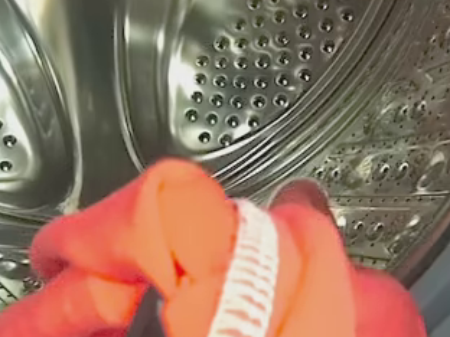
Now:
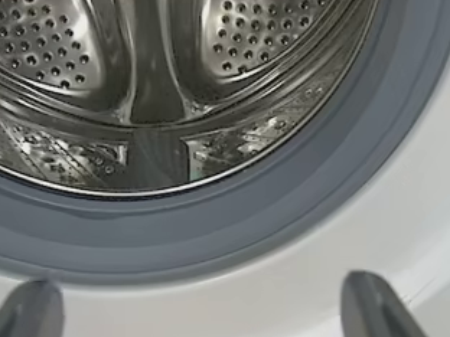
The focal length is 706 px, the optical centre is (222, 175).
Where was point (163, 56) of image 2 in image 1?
[120, 131]
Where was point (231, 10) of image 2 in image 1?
[207, 67]
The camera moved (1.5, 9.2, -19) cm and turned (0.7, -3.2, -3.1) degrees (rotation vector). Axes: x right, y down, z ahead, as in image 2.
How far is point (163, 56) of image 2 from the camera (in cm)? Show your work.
In image 1: (120, 131)
Lens distortion: small
With the camera's turn undone = (120, 131) rotated by (-0.7, 3.2, 3.1) degrees = (162, 136)
Disparity in y = 136 - 56 = 80 px
Pixels from centre = 136 - 175 = -39 px
Depth = (focal length · move down - pixels from centre · move ahead) / disparity = (706 · 9.2 - (-39) · (-19)) / 80 = (6495.2 - 741) / 80 = 5754.2 / 80 = 71.9 cm
